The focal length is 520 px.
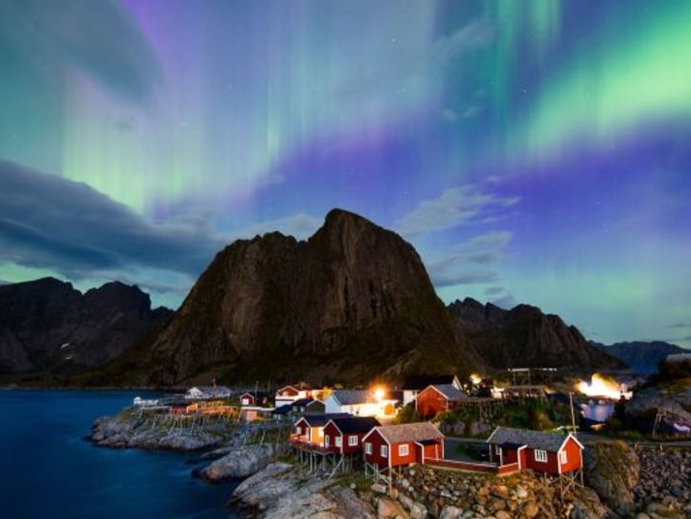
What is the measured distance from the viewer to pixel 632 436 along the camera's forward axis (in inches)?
2022

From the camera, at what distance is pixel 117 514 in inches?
2027

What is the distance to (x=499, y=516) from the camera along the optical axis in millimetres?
36270

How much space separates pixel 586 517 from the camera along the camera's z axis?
36466 millimetres

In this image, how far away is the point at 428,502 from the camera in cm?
4141

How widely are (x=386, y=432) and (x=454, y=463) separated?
651 centimetres

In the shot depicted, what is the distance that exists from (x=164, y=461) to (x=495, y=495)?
56067mm

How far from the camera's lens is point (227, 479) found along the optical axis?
61664mm

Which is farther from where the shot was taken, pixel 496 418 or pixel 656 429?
pixel 496 418

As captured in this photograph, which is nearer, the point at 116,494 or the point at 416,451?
the point at 416,451

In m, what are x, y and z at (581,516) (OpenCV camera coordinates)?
(16.81, 18.48, 36.71)

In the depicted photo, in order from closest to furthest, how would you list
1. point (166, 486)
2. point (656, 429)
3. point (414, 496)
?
point (414, 496), point (656, 429), point (166, 486)

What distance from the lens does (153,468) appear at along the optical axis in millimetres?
72543

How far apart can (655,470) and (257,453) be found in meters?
44.2

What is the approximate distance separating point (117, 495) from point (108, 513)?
7.12m

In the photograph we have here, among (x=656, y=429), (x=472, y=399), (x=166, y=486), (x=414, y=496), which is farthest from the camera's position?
(x=472, y=399)

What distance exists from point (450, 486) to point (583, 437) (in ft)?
63.3

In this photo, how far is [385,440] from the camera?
150 feet

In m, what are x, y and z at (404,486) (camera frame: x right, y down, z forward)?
(4.97, 19.26, 43.22)

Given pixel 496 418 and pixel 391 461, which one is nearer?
pixel 391 461

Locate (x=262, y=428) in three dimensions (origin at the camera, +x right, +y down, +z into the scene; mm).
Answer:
(-12894, 26399, 79366)

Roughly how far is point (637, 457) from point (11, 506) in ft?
206

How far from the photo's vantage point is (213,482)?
61.4 m
